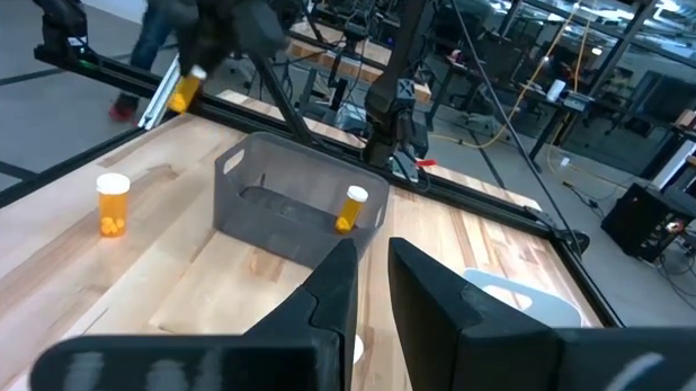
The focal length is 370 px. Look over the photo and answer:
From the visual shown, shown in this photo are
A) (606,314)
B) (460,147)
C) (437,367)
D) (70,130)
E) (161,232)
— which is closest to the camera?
(437,367)

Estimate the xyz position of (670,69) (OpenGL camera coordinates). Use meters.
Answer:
(3.555, 1.389, -4.043)

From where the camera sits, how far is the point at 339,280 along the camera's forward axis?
0.254 feet

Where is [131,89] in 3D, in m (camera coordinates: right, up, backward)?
(-0.392, 0.191, -0.656)

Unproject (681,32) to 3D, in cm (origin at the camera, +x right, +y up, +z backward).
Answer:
(353.6, 172.8, -389.4)

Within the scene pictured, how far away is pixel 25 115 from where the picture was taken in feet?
6.54

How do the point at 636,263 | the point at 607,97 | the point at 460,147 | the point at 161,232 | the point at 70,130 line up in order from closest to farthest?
1. the point at 161,232
2. the point at 70,130
3. the point at 636,263
4. the point at 460,147
5. the point at 607,97

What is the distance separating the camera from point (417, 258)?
0.293ft

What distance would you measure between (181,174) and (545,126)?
449.2cm

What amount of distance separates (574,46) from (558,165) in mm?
1322

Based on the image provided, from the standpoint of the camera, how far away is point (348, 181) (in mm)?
500

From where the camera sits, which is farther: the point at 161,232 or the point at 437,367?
the point at 161,232

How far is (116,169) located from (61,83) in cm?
265.7

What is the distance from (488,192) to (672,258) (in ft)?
11.25

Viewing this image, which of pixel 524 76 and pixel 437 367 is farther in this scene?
pixel 524 76

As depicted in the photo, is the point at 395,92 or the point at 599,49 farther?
the point at 599,49

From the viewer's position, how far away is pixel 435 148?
138.56 inches

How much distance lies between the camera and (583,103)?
3.75m

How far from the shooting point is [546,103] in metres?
3.85

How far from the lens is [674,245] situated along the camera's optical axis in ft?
10.37

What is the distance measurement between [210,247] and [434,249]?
30.8cm

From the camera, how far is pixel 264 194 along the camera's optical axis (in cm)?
51.1

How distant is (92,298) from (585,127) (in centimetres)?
520.5
